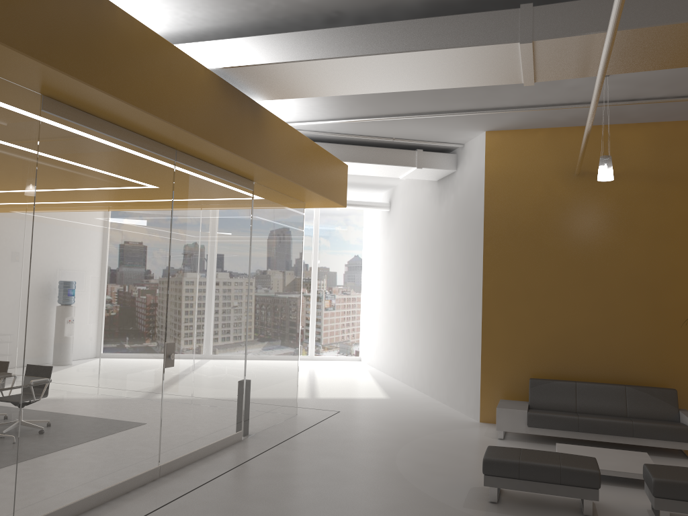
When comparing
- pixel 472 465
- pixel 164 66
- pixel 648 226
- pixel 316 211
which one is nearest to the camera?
pixel 164 66

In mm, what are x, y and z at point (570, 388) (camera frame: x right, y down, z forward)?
(3169, 1826, 8326)

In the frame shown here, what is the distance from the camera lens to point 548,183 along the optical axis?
8988 mm

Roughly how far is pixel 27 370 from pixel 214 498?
6.61 feet

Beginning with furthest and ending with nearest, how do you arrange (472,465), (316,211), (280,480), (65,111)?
(316,211), (472,465), (280,480), (65,111)

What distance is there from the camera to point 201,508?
5.09 m

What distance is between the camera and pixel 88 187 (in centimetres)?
493

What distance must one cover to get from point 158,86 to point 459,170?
6399 millimetres

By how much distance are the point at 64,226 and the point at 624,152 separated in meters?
7.56

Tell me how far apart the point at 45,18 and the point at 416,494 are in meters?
4.95

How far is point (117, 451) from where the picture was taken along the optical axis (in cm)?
530

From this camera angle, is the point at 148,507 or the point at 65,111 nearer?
the point at 65,111

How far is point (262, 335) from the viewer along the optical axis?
26.2 ft

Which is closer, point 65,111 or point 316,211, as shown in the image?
point 65,111

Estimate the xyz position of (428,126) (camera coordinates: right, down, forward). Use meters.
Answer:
(1.30, -2.03, 9.20)

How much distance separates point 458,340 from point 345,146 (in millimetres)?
3799

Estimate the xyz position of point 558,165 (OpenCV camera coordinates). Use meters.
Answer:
(3.23, -1.39, 8.96)

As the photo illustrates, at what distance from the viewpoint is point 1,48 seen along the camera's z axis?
11.9 ft

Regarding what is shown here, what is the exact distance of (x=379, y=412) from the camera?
31.3 feet

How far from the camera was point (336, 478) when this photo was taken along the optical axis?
6072 mm

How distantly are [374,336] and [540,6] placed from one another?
37.5 ft

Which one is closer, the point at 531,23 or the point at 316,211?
the point at 531,23

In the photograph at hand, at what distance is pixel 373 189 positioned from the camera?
14.8 meters
